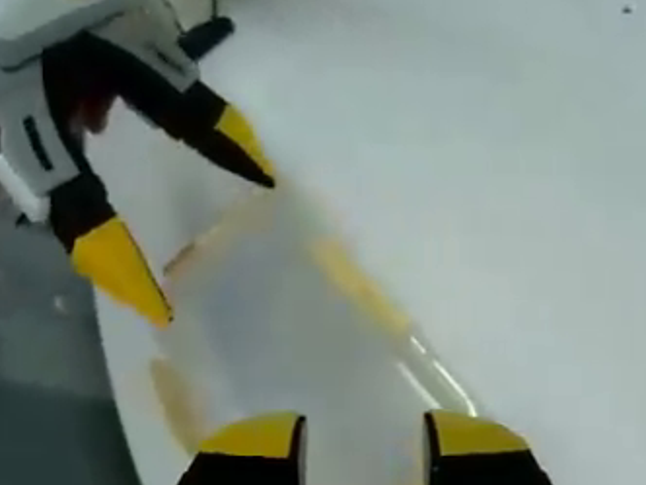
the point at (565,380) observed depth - 18.2 cm
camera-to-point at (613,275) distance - 19.4 cm
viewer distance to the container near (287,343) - 26.1 cm
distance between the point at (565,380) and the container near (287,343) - 16.9 cm
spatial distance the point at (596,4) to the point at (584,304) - 32.2 cm
